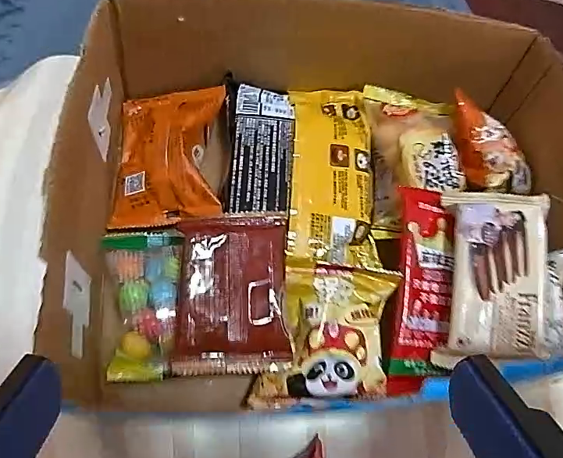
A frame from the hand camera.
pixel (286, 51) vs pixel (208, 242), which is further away I think pixel (286, 51).
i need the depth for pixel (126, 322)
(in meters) Approximately 0.269 m.
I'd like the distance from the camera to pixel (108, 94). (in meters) 0.304 m from the camera.
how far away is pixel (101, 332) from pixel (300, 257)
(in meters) 0.128 m or so.
